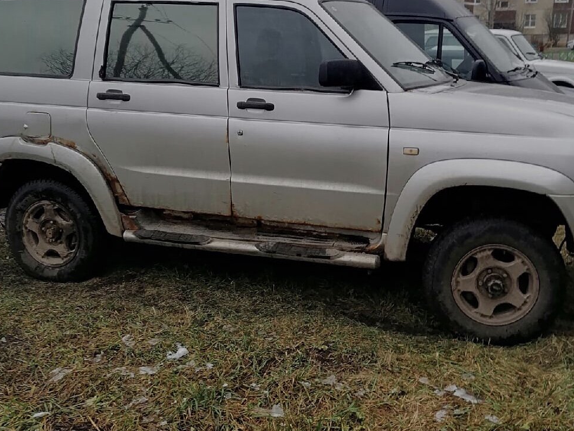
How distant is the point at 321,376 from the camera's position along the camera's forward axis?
3.61 metres

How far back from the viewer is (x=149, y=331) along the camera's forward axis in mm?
4185

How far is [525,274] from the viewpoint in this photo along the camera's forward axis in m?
3.90

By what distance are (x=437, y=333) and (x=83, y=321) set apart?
7.36 feet

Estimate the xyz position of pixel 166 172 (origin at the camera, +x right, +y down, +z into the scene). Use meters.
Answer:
(-0.80, -0.28, 4.48)

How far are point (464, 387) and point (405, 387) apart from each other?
1.01ft

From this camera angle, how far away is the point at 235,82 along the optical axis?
14.1 ft

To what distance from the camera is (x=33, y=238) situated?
5.04 meters

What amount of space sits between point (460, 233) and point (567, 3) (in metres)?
67.5

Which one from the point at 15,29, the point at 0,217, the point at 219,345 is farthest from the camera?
the point at 0,217

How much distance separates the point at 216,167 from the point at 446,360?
73.3 inches

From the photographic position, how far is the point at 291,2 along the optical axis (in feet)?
13.9

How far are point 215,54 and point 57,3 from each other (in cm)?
131

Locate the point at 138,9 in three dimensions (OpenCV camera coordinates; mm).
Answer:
(-1013, -1408, 4582)

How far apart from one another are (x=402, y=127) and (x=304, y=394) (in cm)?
162

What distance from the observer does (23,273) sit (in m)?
5.26

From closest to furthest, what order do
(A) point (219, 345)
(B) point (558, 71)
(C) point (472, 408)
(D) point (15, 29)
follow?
(C) point (472, 408) < (A) point (219, 345) < (D) point (15, 29) < (B) point (558, 71)

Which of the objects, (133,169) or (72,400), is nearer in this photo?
(72,400)

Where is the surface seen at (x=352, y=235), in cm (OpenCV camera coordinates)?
(42, 13, 425)

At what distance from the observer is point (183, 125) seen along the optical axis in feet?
14.3

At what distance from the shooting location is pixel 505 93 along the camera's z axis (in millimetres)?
4240

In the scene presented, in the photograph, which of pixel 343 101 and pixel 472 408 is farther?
pixel 343 101

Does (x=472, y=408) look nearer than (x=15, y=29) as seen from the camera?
Yes
